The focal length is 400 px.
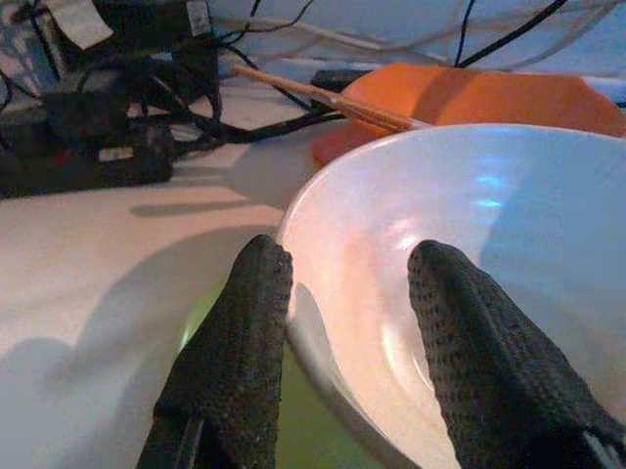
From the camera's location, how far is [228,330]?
6.7cm

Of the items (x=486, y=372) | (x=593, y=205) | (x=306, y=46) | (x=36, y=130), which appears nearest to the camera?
(x=486, y=372)

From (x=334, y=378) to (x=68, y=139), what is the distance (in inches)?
12.22

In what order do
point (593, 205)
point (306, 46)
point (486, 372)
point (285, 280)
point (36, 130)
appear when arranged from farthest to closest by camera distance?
1. point (306, 46)
2. point (36, 130)
3. point (593, 205)
4. point (285, 280)
5. point (486, 372)

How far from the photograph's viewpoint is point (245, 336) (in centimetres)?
6.5

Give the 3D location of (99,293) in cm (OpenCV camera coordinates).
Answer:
(-12.1, 3.2, 22.6)

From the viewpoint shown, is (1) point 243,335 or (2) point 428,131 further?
(2) point 428,131

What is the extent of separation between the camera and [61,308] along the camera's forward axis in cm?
21.8

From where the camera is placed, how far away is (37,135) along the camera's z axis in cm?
30.6

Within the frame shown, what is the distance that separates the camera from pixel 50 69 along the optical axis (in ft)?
1.632

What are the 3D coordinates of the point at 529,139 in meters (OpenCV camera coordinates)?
(0.091, -0.041, 0.159)

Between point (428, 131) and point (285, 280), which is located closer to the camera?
point (285, 280)

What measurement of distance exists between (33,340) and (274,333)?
7.51 inches

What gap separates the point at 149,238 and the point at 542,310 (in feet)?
0.771

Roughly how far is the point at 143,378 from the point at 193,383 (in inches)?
5.53

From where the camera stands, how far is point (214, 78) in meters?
0.510

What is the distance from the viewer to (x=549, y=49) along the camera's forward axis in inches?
16.51

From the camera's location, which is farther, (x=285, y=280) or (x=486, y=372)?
(x=285, y=280)

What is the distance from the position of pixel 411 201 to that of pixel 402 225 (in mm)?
11

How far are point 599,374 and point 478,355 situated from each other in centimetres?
12.2

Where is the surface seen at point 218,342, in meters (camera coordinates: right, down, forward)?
(-0.015, 0.017, 0.065)

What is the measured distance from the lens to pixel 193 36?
1.531 feet

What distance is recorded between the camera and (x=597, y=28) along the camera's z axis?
397 mm
